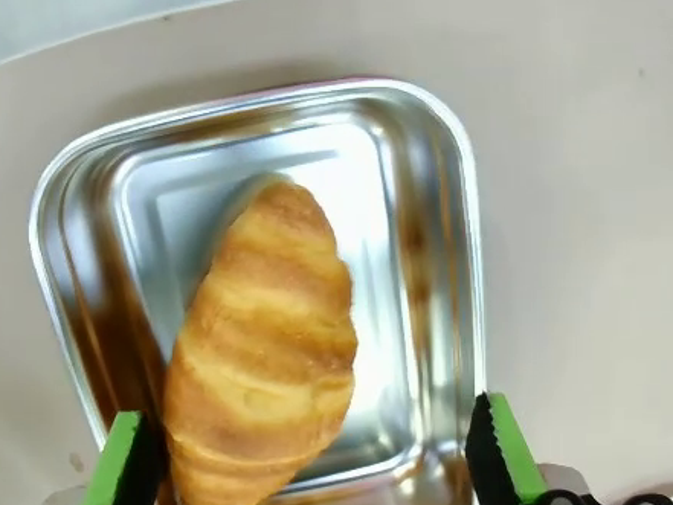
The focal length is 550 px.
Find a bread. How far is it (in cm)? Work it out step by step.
Location: (261, 348)
Edges: (180, 331), (349, 401)
Size in the image = sqrt((349 - 180)**2 + (401 - 331)**2) = 183 px
True size ~ 6.3 cm
Distance from the camera = focal length * true size / size in the image = 550 * 6.3 / 183 = 18.9 cm
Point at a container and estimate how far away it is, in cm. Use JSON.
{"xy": [454, 200], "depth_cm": 15.8}
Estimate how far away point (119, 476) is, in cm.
11.3
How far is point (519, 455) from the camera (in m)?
0.108
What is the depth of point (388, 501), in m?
0.226
